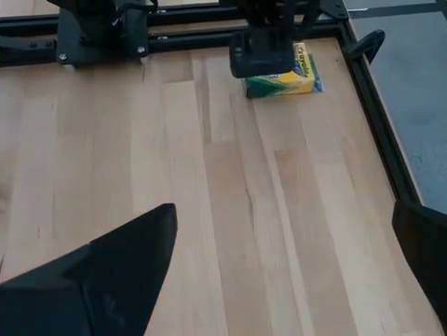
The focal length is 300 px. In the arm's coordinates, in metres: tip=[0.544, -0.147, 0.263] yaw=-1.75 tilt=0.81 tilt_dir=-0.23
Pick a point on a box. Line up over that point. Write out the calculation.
Box: at (282, 82)
Where the gripper would land: (253, 285)
Error right in the picture ~ 0.036 m
Error up in the picture ~ 0.266 m
Picture right, in the arm's axes = (cos(yaw), sin(yaw)) = (cos(-1.75), sin(-1.75)) = (-0.178, -0.984)
Picture up, in the arm's axes = (-sin(yaw), cos(yaw)) = (0.984, -0.178)
Move = error right * picture right + error up * picture up = 0.036 * (-0.178, -0.984) + 0.266 * (0.984, -0.178) = (0.255, -0.083) m
New position = tip + move = (0.544, -0.147) + (0.255, -0.083) = (0.799, -0.230) m
Distance to move = sqrt(0.255**2 + (-0.083)**2) = 0.268 m
Already lined up (within 0.02 m)? 0.268 >= 0.02, so no
